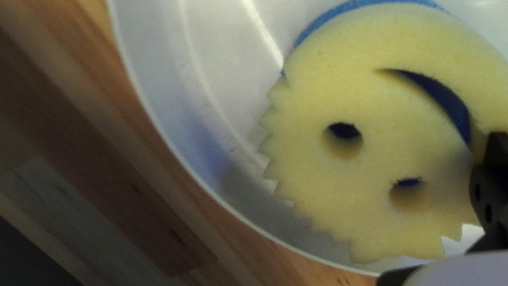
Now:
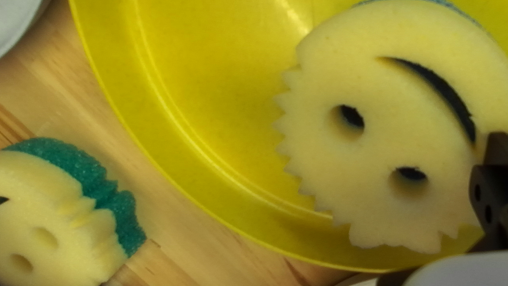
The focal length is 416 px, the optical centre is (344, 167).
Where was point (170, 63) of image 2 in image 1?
out of view
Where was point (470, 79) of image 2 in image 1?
moved
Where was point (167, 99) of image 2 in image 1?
out of view
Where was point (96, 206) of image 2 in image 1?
out of view
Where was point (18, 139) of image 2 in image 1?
out of view
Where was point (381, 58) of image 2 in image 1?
moved
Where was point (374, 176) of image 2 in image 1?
moved
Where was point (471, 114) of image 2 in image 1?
moved
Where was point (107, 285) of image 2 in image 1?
out of view
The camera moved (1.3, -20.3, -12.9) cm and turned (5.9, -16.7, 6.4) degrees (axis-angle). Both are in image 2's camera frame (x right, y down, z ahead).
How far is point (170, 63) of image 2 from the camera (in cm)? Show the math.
Same point in image 1: out of view, so can't triangulate
Depth ≈ 20.9 cm
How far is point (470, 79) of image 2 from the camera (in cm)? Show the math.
Same point in image 1: it moved, so can't triangulate
Depth ≈ 14.0 cm
